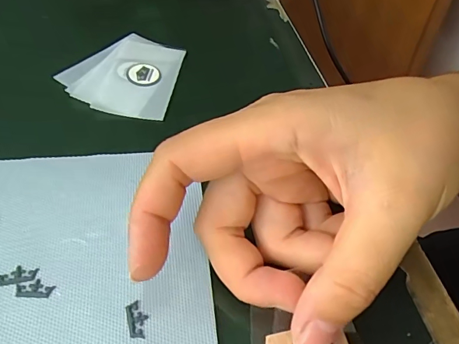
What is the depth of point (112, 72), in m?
0.27
